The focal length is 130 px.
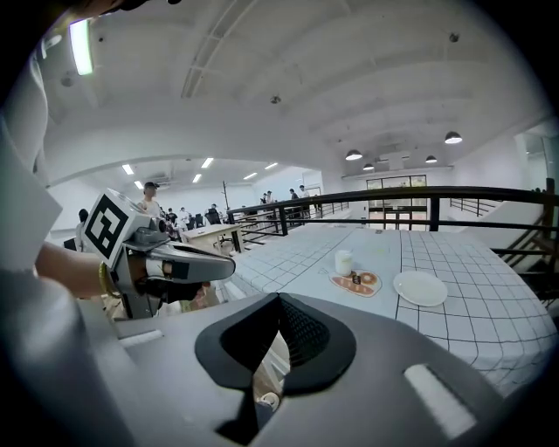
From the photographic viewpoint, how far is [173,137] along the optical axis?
1618mm

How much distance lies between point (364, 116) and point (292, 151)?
237.2 centimetres

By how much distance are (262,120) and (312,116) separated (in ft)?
4.773

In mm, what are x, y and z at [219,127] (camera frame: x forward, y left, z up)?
(2112, 1188, 1963)

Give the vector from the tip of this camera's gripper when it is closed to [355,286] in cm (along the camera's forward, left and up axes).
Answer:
(20.6, -21.1, -11.0)

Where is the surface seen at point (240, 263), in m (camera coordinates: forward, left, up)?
(0.578, 0.179, -0.166)

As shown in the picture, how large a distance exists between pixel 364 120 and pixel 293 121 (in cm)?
210.7

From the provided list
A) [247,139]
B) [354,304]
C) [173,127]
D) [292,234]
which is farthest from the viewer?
[247,139]

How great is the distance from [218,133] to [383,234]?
300.7 centimetres

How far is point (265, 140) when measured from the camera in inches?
112.20

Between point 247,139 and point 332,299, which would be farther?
point 247,139

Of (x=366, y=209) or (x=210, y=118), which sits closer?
(x=210, y=118)

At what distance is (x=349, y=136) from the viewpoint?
12.124 ft

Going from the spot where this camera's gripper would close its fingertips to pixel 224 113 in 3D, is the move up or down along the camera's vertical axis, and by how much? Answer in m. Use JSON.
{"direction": "up", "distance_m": 2.360}

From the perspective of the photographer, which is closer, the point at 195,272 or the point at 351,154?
the point at 195,272

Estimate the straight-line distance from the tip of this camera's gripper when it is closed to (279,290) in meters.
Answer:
0.286

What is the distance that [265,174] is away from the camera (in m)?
5.069

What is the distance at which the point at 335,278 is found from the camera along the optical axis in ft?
1.213

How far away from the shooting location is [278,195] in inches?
199.80

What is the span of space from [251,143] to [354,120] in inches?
121.36

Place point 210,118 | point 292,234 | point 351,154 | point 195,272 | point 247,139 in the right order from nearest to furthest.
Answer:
1. point 195,272
2. point 292,234
3. point 210,118
4. point 247,139
5. point 351,154

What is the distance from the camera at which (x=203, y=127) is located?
1913 mm

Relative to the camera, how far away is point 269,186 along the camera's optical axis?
201.80 inches

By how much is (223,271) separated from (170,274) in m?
0.058

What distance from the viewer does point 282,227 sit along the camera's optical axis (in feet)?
5.094

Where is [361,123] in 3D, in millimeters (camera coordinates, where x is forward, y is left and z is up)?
(2974, -2437, 3107)

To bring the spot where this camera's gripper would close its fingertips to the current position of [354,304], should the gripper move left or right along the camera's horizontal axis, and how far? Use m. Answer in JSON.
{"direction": "right", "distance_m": 0.179}
